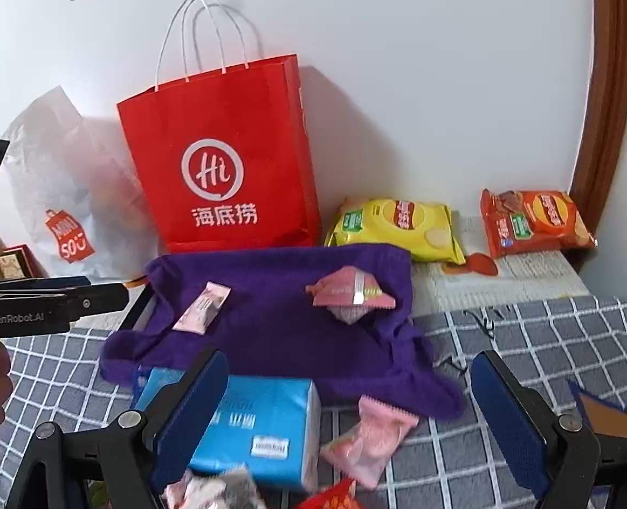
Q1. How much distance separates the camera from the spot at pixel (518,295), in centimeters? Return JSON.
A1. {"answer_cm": 35.5}

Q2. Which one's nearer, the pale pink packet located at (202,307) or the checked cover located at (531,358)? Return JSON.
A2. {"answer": "checked cover"}

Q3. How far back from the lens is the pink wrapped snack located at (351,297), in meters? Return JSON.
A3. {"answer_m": 0.324}

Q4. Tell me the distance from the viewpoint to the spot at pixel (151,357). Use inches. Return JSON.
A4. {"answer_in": 13.7}

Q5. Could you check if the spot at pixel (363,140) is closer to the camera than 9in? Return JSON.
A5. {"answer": false}

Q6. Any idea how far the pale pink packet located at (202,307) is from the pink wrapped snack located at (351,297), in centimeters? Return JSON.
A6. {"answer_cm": 18.2}

